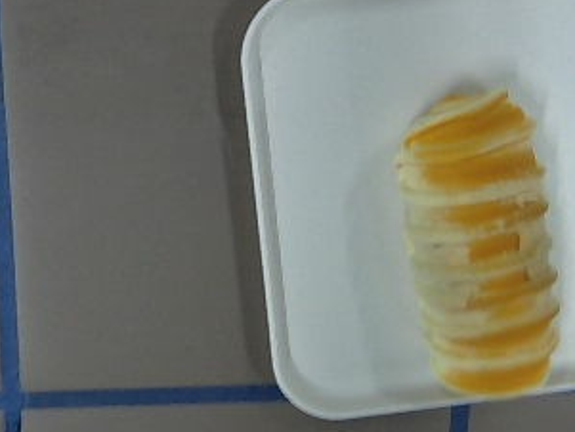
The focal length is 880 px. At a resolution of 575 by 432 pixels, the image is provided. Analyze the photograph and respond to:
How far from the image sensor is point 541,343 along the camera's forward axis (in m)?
0.45

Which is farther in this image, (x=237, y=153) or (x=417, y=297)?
(x=417, y=297)

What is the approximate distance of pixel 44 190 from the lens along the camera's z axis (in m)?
0.43

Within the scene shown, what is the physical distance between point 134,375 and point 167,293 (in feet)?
0.16

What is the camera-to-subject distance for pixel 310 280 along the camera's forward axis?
0.46 meters

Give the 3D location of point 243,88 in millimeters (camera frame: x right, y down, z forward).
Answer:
(-21, -62, 428)

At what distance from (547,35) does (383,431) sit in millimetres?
222

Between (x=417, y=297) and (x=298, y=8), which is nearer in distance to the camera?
(x=298, y=8)

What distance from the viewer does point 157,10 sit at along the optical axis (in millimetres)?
411

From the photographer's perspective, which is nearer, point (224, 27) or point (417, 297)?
point (224, 27)

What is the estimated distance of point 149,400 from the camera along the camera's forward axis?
0.47 metres

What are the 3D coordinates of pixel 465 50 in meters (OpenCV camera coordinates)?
(0.086, -0.080, 0.438)

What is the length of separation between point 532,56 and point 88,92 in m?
0.22

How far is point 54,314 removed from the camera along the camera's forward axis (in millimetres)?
447

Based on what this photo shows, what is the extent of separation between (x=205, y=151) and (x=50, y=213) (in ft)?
0.27

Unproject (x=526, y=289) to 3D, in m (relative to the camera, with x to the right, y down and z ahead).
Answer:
(0.111, 0.034, 0.433)

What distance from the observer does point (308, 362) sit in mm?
472

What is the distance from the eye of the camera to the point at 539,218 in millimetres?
431

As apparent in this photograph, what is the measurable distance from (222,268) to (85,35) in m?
0.14

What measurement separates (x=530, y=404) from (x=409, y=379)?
0.225 feet

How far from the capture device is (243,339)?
0.47 m
